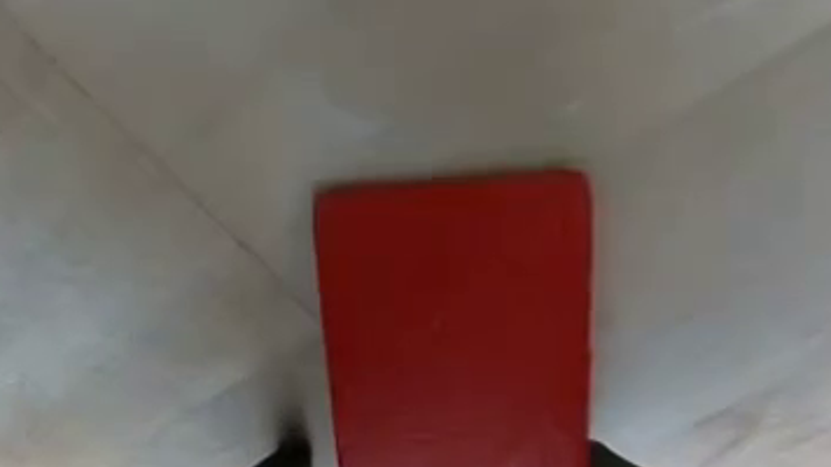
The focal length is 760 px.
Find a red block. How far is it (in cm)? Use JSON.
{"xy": [454, 258], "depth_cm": 7.5}
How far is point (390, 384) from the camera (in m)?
0.080
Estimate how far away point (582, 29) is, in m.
0.064
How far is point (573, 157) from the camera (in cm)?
7.2
